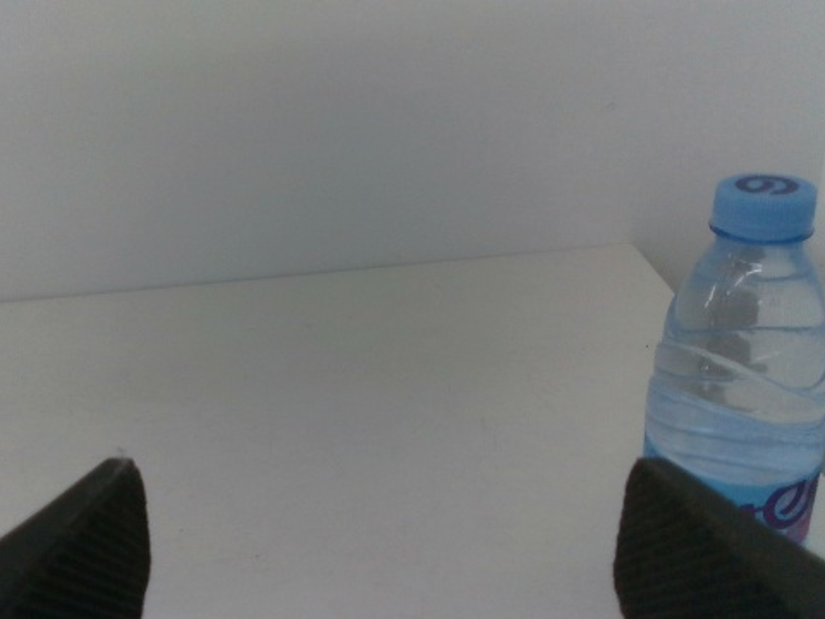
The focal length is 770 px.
I need to know whether the bottle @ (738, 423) is less than 40 centimeters from the hand's fingertips. (yes/no)
Answer:
yes
